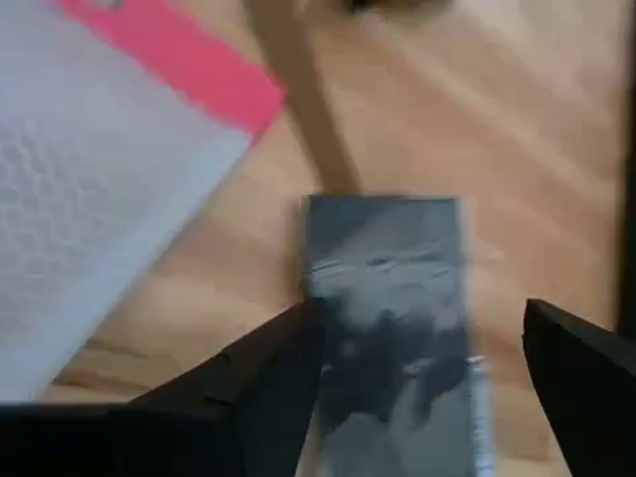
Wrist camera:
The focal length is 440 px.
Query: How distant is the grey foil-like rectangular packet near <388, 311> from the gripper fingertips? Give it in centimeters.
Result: 4.1 centimetres
